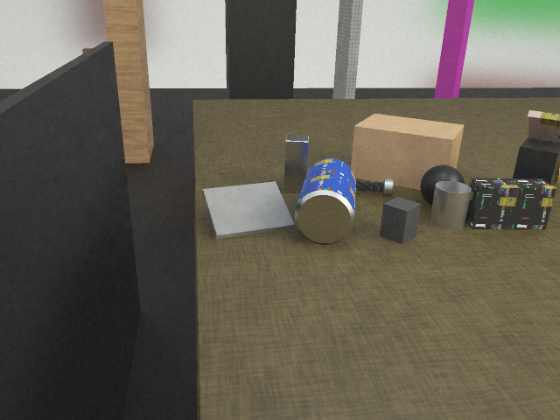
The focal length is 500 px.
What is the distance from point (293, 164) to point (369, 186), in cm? Approximately 11.1 cm.
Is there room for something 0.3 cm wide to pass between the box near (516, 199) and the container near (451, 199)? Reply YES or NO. YES.
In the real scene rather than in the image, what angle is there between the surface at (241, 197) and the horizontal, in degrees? Approximately 23 degrees.
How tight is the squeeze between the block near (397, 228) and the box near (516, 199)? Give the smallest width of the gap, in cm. Approximately 7.7 cm.
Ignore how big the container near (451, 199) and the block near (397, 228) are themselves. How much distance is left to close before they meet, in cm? Approximately 4.1 cm.
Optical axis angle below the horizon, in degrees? Approximately 24 degrees.
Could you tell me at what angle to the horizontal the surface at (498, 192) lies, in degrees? Approximately 89 degrees.
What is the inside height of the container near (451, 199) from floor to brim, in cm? Approximately 4.6 cm.
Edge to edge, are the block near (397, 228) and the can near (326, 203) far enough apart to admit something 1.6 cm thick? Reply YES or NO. YES.
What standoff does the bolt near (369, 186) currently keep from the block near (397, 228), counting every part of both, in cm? Approximately 9.4 cm.
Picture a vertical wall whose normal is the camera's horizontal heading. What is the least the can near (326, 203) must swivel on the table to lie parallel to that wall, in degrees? Approximately 81 degrees.
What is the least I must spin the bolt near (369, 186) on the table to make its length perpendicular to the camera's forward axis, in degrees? Approximately 7 degrees.
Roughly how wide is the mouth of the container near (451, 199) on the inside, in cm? Approximately 4.0 cm.
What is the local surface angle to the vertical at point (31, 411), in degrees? Approximately 0 degrees.
